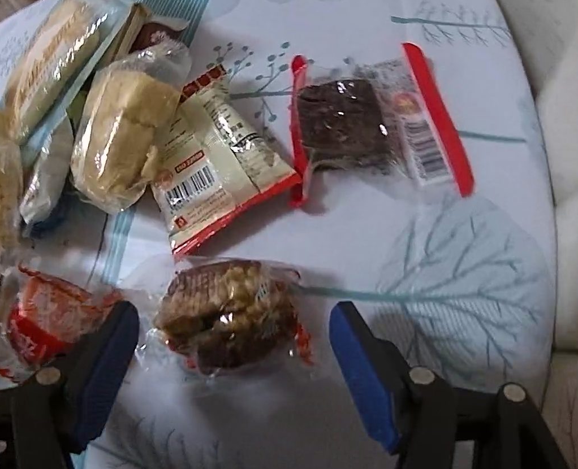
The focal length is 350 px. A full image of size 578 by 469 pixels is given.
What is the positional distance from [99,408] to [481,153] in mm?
185

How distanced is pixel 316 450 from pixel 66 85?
9.41 inches

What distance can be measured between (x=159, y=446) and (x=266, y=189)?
0.138 m

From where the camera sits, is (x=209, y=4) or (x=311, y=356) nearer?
(x=311, y=356)

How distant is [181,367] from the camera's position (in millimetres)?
150

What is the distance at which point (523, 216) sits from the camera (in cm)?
14.0

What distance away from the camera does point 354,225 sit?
0.154 meters

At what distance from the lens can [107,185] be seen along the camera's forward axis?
0.145 m

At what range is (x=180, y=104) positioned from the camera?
0.559 feet

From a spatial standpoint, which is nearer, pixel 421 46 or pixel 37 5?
pixel 421 46

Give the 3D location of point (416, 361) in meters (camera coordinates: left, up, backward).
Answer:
(-0.056, -0.054, -0.135)

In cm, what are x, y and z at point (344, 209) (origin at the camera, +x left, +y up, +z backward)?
(-2.5, 1.1, -15.7)

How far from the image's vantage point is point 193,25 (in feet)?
0.675

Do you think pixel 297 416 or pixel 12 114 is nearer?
pixel 297 416

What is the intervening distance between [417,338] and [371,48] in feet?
0.506

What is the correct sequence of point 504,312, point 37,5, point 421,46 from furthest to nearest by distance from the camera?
point 37,5 → point 421,46 → point 504,312

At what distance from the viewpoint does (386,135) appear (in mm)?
149

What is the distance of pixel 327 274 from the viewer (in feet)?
0.494

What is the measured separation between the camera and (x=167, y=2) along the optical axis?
22.1 centimetres

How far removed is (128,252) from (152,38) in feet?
0.448

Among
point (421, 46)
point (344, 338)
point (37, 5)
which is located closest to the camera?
point (344, 338)

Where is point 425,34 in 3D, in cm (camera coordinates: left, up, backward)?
(-8.7, 11.7, -17.3)

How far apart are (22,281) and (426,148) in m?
0.216
